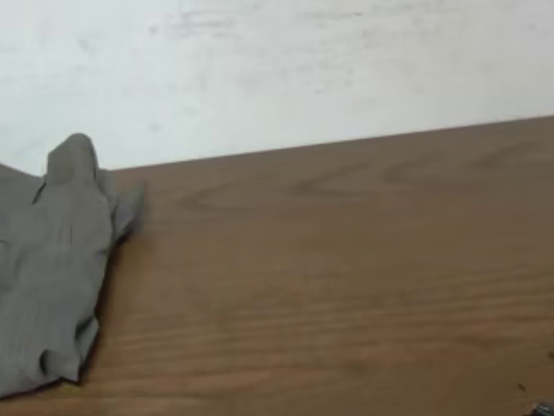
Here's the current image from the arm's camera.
Is the point at (x=247, y=291) or is the point at (x=459, y=48) the farther one from the camera?
Answer: The point at (x=459, y=48)
How long would a straight line from the point at (x=62, y=350) to the point at (x=247, y=291) be? In centimeters, please.
Answer: 14.4cm
Depth comparison between the point at (x=380, y=401) and the point at (x=209, y=315): which is farther?
Answer: The point at (x=209, y=315)
Does the point at (x=435, y=279) appear deeper in the image than the point at (x=62, y=350)? (yes/no)
Answer: Yes
Tell me the distance from the viewpoint to the point at (x=67, y=108). In centimeters, please.
Answer: 55.7cm
